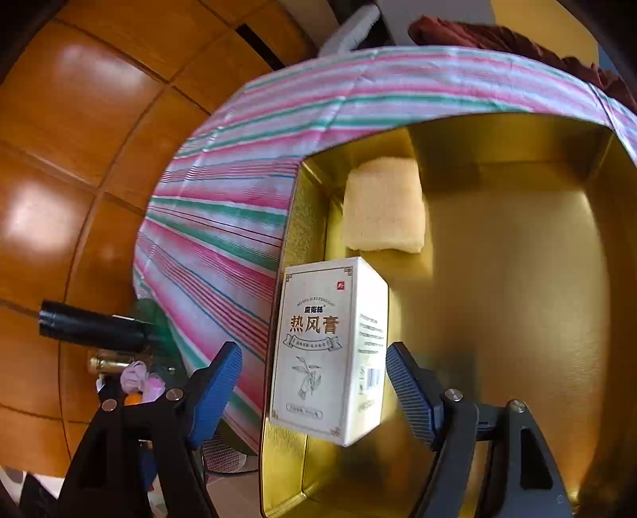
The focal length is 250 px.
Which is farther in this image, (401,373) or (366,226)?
(366,226)

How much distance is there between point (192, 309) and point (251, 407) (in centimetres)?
15.1

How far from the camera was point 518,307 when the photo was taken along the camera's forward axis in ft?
0.362

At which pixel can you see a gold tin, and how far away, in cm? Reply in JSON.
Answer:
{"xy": [517, 279], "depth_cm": 11.5}

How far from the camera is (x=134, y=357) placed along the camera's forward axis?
0.350m

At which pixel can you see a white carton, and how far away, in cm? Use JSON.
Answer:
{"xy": [330, 351], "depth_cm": 11.7}

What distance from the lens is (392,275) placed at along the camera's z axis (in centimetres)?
16.2

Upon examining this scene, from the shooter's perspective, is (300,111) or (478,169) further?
(300,111)

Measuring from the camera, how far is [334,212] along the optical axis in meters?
0.203

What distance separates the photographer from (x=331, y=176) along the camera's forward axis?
0.187 meters

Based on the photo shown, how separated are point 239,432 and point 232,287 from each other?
0.151 meters

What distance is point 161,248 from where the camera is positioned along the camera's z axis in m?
0.393

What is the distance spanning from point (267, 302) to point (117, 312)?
24.84 inches

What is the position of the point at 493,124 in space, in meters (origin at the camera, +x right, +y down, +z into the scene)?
(0.120, -0.102, 0.106)

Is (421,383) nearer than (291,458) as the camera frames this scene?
Yes

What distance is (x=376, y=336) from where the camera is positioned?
134mm

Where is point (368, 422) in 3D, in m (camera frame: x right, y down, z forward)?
(0.031, 0.083, 0.119)

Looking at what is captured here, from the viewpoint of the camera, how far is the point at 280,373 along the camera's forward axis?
0.127 meters

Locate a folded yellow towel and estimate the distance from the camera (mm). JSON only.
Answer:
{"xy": [382, 207], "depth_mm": 146}

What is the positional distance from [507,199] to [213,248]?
1.029 ft
